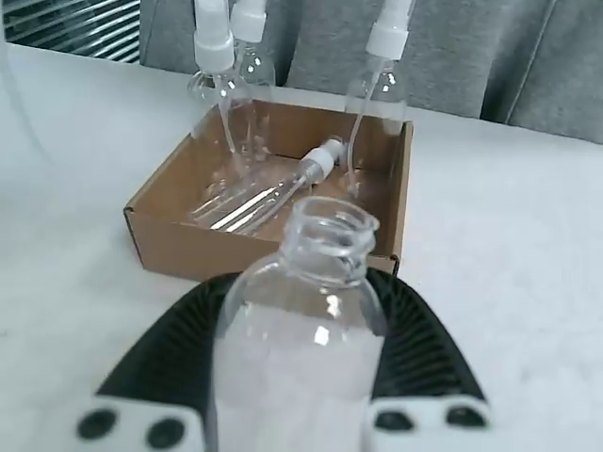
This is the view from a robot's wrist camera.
More than 600 millimeters between the camera and the spot at pixel (516,92)?
Nope.
Between the spot at pixel (443,411) and the spot at pixel (516,92), how far is it?
Estimated: 421 millimeters.
The spot at pixel (86,277) — depth?
About 300 millimeters from the camera.
Compute the depth of the spot at pixel (443,411) in camera coordinates.
The camera is 76 millimeters from the spot at pixel (443,411).
distance camera the spot at pixel (588,306)
277 millimeters.
Looking at this photo, would you say the spot at pixel (533,328) is nearer to the camera than the spot at pixel (60,182)?
Yep.
Looking at this photo, what's the depth of the spot at pixel (514,267)?
Somewhere near 302 millimeters.
The spot at pixel (588,306) from the spot at pixel (60,182), distance?
approx 423 millimeters
